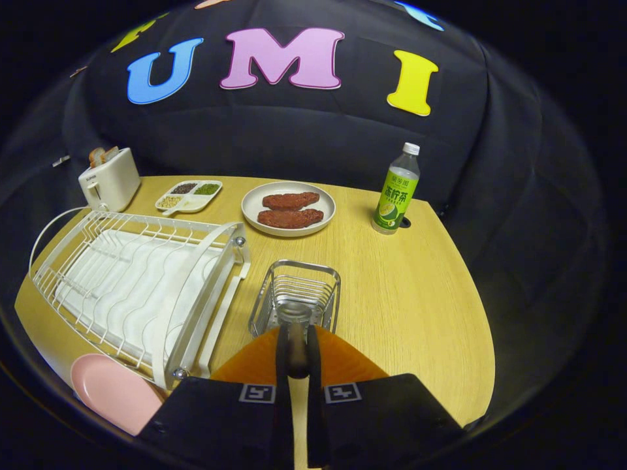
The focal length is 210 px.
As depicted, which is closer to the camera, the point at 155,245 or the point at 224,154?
the point at 155,245

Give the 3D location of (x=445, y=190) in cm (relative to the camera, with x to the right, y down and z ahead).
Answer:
(53.5, -20.8, 73.1)

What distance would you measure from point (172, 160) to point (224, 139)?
0.223 metres

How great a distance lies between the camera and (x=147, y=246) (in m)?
0.311

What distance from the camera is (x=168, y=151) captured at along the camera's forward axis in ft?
1.869

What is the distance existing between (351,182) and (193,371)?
0.704 m

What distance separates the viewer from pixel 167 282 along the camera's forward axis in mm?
260

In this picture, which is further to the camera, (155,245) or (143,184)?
(143,184)

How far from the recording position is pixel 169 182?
1.839ft

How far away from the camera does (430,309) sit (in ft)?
0.918

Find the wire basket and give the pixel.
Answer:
(296,294)

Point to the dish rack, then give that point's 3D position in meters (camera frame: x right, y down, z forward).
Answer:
(138,287), at (-0.272, 0.091, 0.241)

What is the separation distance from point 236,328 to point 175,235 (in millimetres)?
228

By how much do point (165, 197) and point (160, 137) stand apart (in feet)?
1.044

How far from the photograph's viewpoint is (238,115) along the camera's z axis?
1.703ft

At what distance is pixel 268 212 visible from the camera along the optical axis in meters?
0.417

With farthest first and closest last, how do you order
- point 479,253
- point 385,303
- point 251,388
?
point 479,253
point 385,303
point 251,388

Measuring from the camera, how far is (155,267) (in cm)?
27.7

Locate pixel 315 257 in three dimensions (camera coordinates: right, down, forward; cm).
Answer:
(0.4, 4.3, 35.3)
